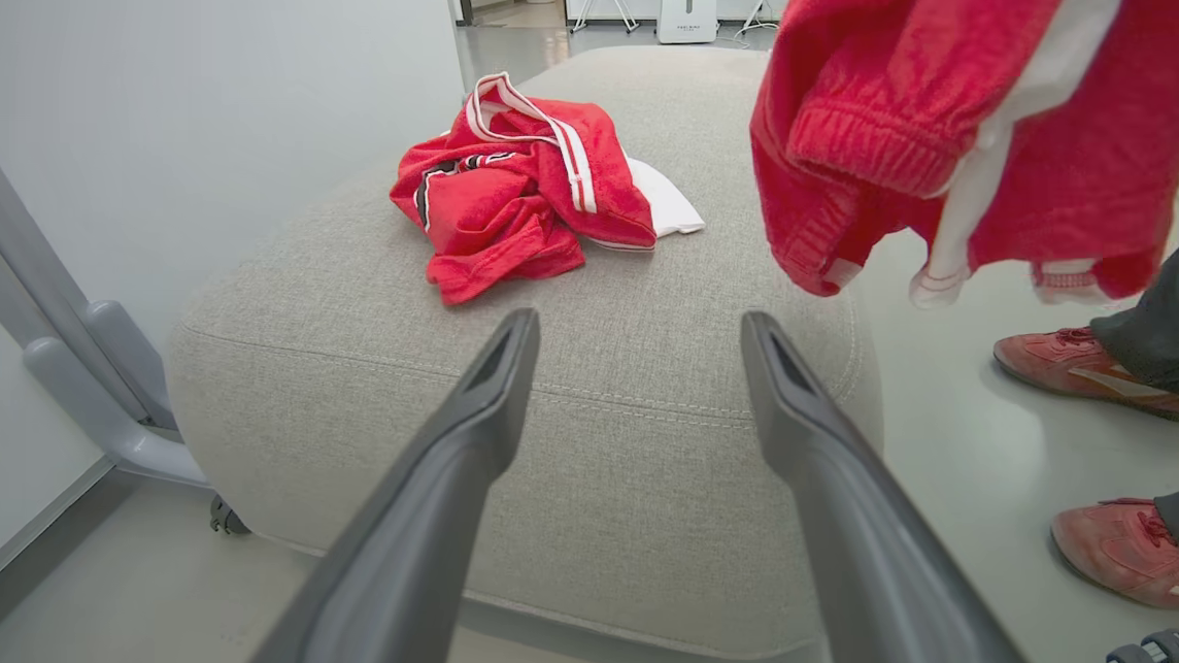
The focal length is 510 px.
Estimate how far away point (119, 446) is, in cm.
56.4
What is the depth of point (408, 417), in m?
0.32
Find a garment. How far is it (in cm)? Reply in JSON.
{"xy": [516, 183], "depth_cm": 35.0}
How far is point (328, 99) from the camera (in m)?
0.85
